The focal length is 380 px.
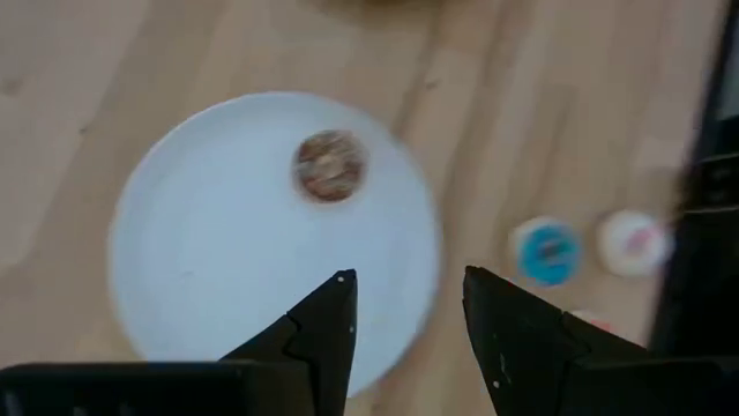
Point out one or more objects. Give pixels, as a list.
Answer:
- small round ring [329, 166]

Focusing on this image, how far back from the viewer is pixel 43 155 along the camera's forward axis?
0.23 metres

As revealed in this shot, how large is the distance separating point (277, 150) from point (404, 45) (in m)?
0.12

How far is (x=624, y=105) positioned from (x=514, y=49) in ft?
0.34

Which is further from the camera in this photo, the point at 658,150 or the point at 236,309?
the point at 658,150

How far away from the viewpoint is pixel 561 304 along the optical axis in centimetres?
27.8

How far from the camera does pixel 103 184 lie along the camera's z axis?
9.41 inches

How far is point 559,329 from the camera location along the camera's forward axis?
0.07 metres

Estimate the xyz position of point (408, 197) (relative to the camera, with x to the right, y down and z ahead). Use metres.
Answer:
(0.024, -0.010, 0.255)

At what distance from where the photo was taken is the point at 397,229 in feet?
0.83

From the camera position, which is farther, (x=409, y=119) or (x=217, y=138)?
(x=409, y=119)

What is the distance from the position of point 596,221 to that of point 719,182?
8.2cm

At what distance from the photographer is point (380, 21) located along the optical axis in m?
0.28

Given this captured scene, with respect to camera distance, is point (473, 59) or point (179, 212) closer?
point (179, 212)

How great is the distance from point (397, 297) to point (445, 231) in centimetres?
6.0

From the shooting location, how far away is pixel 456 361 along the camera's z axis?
0.26 meters

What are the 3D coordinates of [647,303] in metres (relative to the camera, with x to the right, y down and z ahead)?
(0.214, 0.071, 0.288)

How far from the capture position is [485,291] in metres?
0.09
